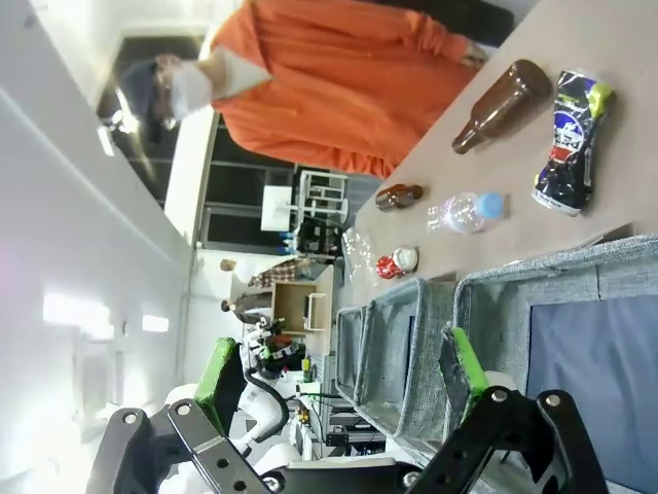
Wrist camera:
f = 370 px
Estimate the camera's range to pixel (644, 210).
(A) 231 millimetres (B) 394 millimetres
(A) 231 millimetres
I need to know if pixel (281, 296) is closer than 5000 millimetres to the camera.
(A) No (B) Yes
(B) Yes
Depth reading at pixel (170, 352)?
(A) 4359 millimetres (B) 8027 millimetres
(A) 4359 millimetres
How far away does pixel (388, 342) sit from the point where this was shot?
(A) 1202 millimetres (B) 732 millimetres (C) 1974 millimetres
(B) 732 millimetres
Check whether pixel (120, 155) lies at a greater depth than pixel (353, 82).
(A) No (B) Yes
(B) Yes
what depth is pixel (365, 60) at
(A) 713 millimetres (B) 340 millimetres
(A) 713 millimetres
